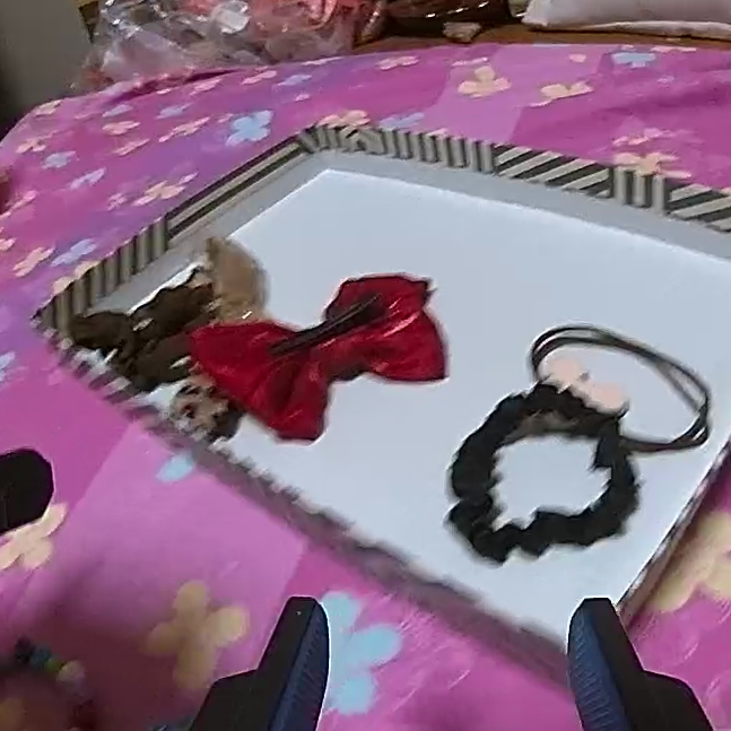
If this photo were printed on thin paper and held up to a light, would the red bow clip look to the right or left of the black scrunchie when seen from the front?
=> Left
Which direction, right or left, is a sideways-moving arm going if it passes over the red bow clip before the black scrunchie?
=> Right
